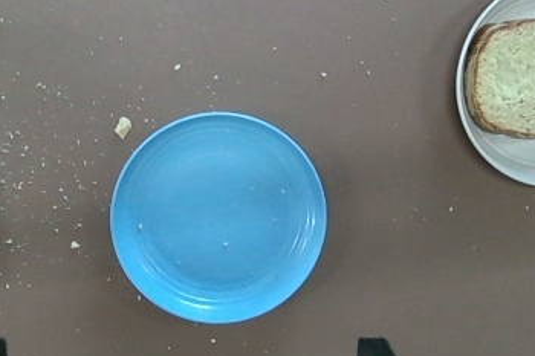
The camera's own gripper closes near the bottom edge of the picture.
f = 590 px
I need to know whether the blue plate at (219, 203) is less than 7.6 inches from the hand's fingertips. (yes/no)
no

